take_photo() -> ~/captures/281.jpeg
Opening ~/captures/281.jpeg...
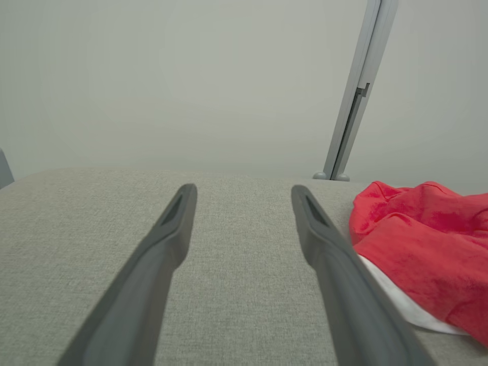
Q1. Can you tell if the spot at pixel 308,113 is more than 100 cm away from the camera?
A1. No

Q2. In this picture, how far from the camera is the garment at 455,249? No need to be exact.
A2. 19 cm

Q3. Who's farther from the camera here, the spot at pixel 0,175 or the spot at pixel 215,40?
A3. The spot at pixel 0,175

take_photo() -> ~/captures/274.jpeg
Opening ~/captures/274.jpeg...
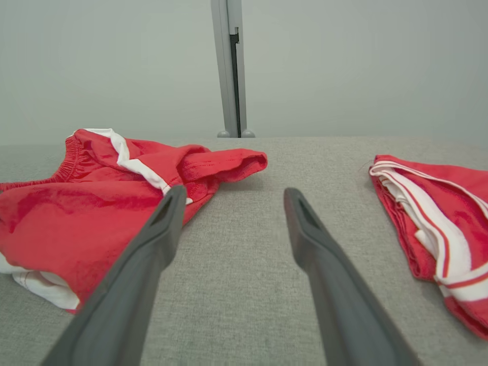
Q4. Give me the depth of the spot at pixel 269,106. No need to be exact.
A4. 65 cm

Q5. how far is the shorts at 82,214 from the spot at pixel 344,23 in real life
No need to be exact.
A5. 59 cm

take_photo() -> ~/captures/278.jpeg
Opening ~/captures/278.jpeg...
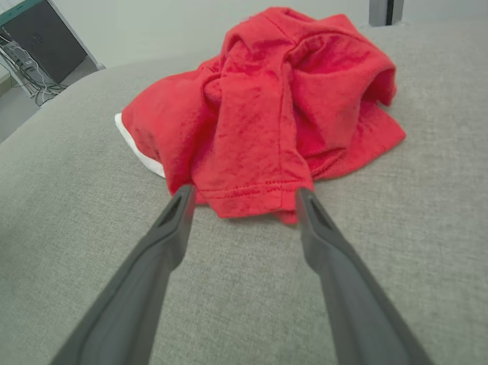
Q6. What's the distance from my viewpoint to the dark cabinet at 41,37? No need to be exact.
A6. 167 cm

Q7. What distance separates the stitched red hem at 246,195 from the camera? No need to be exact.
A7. 15 cm

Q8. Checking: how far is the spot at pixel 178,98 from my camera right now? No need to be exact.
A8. 16 cm

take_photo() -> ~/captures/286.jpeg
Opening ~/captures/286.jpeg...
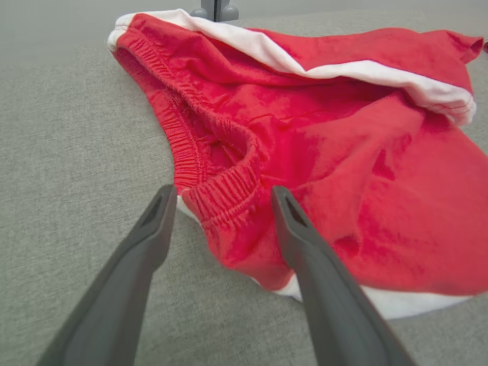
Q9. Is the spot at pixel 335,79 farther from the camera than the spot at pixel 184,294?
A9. Yes

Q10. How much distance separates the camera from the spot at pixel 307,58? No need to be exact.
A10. 18 cm

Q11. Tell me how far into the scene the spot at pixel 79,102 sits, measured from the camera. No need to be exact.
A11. 18 cm

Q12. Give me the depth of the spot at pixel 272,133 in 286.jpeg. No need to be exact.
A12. 16 cm

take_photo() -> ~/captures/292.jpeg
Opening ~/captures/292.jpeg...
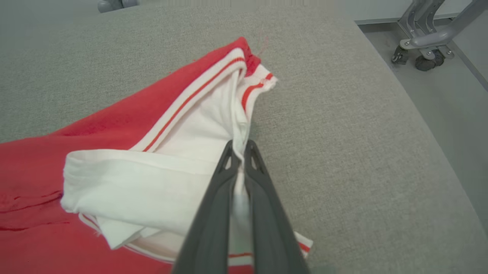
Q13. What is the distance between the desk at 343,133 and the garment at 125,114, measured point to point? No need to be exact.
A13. 20 cm

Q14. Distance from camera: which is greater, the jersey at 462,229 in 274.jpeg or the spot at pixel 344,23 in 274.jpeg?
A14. The spot at pixel 344,23 in 274.jpeg

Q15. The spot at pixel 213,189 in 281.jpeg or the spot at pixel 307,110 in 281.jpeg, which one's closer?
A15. The spot at pixel 213,189 in 281.jpeg

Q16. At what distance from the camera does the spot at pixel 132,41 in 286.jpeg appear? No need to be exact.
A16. 16 cm

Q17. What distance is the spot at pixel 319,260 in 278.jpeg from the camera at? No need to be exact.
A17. 8 cm

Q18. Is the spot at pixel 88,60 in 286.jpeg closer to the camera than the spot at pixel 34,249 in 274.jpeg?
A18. No

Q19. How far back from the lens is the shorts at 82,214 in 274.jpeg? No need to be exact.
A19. 21 cm

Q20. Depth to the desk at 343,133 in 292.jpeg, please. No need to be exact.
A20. 18 cm

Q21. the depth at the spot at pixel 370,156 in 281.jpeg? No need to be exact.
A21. 71 cm

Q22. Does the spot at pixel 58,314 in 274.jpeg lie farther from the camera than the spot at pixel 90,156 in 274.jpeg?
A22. No

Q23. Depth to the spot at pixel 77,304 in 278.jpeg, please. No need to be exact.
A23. 18 cm

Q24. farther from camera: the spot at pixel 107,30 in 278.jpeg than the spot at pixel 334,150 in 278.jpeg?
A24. Yes

